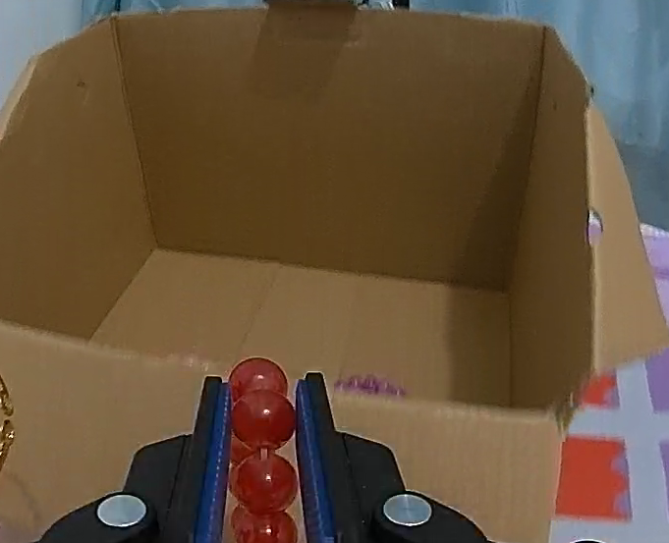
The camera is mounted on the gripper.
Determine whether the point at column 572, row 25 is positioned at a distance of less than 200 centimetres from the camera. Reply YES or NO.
YES.
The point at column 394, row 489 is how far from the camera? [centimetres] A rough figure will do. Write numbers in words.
Nine centimetres.
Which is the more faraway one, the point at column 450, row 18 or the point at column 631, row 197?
The point at column 450, row 18.
